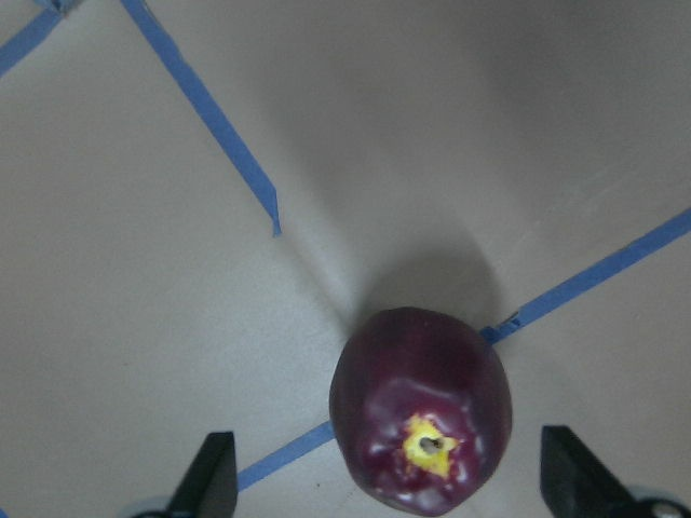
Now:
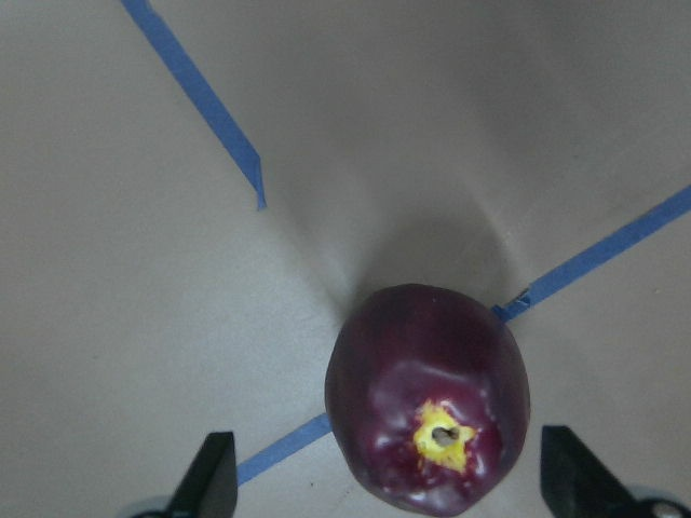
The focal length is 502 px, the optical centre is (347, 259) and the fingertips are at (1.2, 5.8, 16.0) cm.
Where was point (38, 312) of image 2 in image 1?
[75, 321]
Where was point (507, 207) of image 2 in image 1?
[499, 239]
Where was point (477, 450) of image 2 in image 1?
[459, 458]
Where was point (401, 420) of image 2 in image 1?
[392, 430]
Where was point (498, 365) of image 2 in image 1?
[480, 383]
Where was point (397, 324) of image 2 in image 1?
[392, 345]
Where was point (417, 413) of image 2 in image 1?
[406, 424]
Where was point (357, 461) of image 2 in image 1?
[355, 465]
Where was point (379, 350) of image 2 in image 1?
[375, 368]
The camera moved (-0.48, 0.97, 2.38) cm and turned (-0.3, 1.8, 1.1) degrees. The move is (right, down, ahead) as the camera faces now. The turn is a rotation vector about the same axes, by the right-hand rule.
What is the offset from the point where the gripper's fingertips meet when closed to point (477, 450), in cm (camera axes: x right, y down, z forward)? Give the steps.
In image 1: (459, 458)
Lens distortion: small
With the camera's turn undone = (459, 458) rotated by (0.3, -1.8, -1.1) degrees = (446, 452)
Parallax in x = 446 - 477 = -31 px
Pixels from centre = 446 - 347 = 99 px
Depth = (focal length * move right - pixels from centre * move ahead) / parallax = (502 * (-0.48) - 99 * 2.38) / (-31) = (-240.96 - 235.62) / (-31) = -476.58 / (-31) = 15.4 cm
Right of the camera = (x - centre x) * depth / focal length = (477 - 347) * 15.4 / 502 = 4.0 cm
Down from the camera = (y - centre y) * depth / focal length = (450 - 259) * 15.4 / 502 = 5.9 cm
From the fingertips = (right, down, depth) - fingertips = (4.0, 5.9, 15.4) - (1.2, 5.8, 16.0) = (2.8, 0.1, -0.6) cm
Between the fingers? maybe
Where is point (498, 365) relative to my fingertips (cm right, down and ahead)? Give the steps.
In image 1: (480, 383)
Lens distortion: small
With the camera's turn undone = (480, 383) rotated by (0.3, -1.8, -1.1) degrees = (465, 377)
Parallax in x = 465 - 498 = -33 px
Pixels from centre = 465 - 347 = 118 px
Depth = (focal length * move right - pixels from centre * move ahead) / parallax = (502 * (-0.48) - 118 * 2.38) / (-33) = (-240.96 - 280.84) / (-33) = -521.8 / (-33) = 15.8 cm
Right of the camera = (x - centre x) * depth / focal length = (498 - 347) * 15.8 / 502 = 4.8 cm
Down from the camera = (y - centre y) * depth / focal length = (365 - 259) * 15.8 / 502 = 3.3 cm
From the fingertips = (right, down, depth) - fingertips = (4.8, 3.3, 15.8) - (1.2, 5.8, 16.0) = (3.6, -2.5, -0.2) cm
Between the fingers? no
